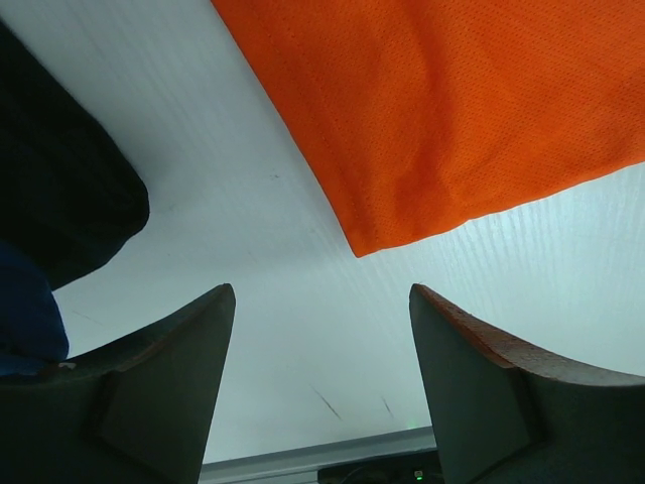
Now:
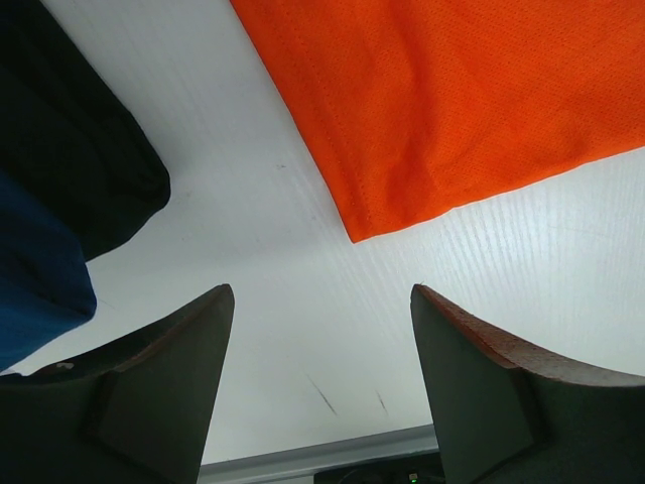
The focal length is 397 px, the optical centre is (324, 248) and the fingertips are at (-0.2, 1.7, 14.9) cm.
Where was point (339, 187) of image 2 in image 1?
[340, 199]
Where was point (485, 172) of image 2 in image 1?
[509, 181]
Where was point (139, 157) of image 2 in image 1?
[110, 173]
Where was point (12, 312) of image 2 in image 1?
out of view
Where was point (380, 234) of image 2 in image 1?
[387, 247]
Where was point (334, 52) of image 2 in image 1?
[331, 46]
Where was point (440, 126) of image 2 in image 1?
[459, 130]
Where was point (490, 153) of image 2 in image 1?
[515, 159]
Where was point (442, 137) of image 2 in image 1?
[461, 143]
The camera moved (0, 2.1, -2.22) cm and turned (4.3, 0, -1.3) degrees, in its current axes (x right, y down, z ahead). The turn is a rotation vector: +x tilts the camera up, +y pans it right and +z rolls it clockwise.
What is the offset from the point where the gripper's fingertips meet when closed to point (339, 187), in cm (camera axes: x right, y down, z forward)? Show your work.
In image 1: (340, 199)
Lens distortion: small
With the camera's turn undone = (340, 199) rotated by (-4.3, 0, 1.3) degrees = (341, 229)
Shift in y = 229 - 187 = 42 px
Pixels from centre = 229 - 248 = -19 px
Depth = (focal length · move down - pixels from centre · move ahead) / shift = (397 · 2.1 - (-19) · (-2.22)) / 42 = (833.7 - 42.18) / 42 = 791.52 / 42 = 18.8 cm
Right of the camera = (x - centre x) · depth / focal length = (339 - 324) · 18.8 / 397 = 0.7 cm
Down from the camera = (y - centre y) · depth / focal length = (187 - 248) · 18.8 / 397 = -2.9 cm
From the fingertips = (right, down, depth) - fingertips = (0.7, -2.9, 18.8) - (-0.2, 1.7, 14.9) = (0.9, -4.6, 3.9) cm
Would closing now pinch that exact spot? no
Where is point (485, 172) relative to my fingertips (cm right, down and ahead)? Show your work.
In image 1: (509, 181)
Lens distortion: small
With the camera's turn undone = (509, 181) rotated by (-4.3, 0, 1.3) degrees = (508, 215)
Shift in y = 215 - 172 = 43 px
Pixels from centre = 215 - 248 = -33 px
Depth = (focal length · move down - pixels from centre · move ahead) / shift = (397 · 2.1 - (-33) · (-2.22)) / 43 = (833.7 - 73.26) / 43 = 760.44 / 43 = 17.7 cm
Right of the camera = (x - centre x) · depth / focal length = (485 - 324) · 17.7 / 397 = 7.2 cm
Down from the camera = (y - centre y) · depth / focal length = (172 - 248) · 17.7 / 397 = -3.4 cm
From the fingertips = (right, down, depth) - fingertips = (7.2, -3.4, 17.7) - (-0.2, 1.7, 14.9) = (7.4, -5.1, 2.8) cm
Would closing now pinch that exact spot? no
